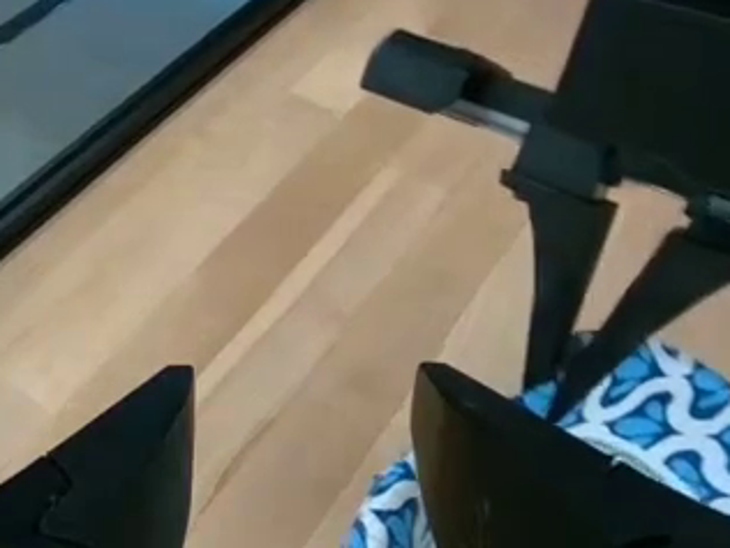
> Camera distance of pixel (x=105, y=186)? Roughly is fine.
Maybe 45 centimetres.
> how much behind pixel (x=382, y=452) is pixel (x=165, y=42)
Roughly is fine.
By about 165 centimetres.
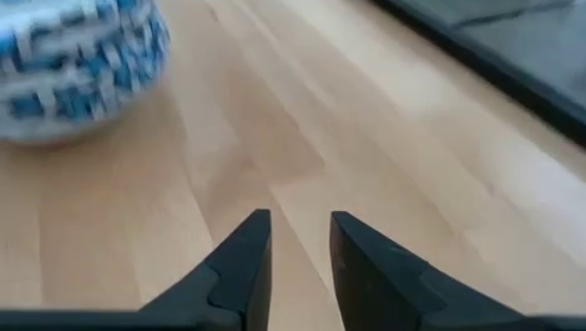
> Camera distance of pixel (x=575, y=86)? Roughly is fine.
Maybe 226 centimetres.
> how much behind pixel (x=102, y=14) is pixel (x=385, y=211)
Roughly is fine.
By about 4 centimetres.
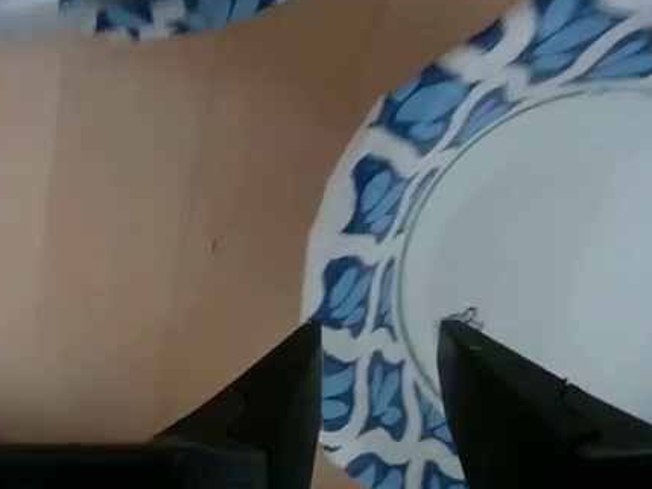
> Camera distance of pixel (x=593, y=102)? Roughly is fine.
Maybe 15 centimetres.
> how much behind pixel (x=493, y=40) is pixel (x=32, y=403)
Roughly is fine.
By about 8 centimetres.
